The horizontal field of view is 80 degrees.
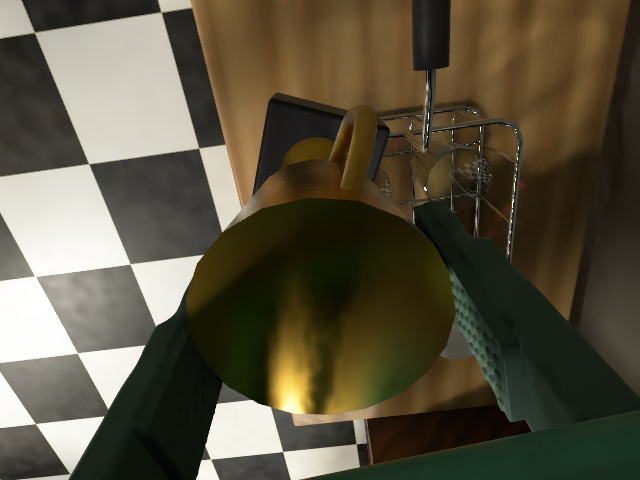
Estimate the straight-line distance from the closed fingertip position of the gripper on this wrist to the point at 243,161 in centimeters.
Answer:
30.8

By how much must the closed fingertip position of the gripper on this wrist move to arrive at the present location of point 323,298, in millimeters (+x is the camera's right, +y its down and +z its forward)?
(0, 10, -48)

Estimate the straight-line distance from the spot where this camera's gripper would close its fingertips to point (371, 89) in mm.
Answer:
302

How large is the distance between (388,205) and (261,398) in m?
0.068

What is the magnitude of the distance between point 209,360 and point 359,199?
0.203ft

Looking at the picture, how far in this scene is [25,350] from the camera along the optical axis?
3.607 ft

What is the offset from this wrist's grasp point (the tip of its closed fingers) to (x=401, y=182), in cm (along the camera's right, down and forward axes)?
(9.3, -7.1, 29.5)

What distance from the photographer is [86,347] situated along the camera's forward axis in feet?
3.603

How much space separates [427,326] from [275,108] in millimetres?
150

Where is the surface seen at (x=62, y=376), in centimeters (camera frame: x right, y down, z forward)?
(-77.4, 41.0, 114.6)

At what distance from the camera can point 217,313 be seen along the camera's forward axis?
0.100 m

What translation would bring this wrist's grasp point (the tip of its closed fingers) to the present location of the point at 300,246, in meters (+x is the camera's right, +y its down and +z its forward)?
(-0.006, -0.003, -0.055)

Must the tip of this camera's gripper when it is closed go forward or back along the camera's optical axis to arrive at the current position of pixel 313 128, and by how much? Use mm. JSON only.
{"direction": "forward", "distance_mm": 65}

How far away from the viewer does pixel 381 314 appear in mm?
101

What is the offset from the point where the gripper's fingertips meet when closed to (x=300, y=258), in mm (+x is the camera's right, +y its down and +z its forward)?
(-6, 0, -53)

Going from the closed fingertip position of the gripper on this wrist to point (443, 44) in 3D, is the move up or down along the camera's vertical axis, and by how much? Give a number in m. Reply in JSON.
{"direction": "up", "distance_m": 0.117}

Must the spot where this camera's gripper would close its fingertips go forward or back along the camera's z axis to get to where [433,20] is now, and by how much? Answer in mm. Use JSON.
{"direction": "forward", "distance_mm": 67}

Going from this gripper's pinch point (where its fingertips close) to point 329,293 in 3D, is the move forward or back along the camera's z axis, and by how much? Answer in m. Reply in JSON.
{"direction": "back", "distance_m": 0.049}

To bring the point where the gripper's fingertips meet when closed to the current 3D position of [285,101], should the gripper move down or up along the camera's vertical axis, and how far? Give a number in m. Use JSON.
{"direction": "up", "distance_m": 0.080}

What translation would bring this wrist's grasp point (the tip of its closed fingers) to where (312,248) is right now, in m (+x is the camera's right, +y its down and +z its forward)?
(-0.003, -0.003, -0.055)
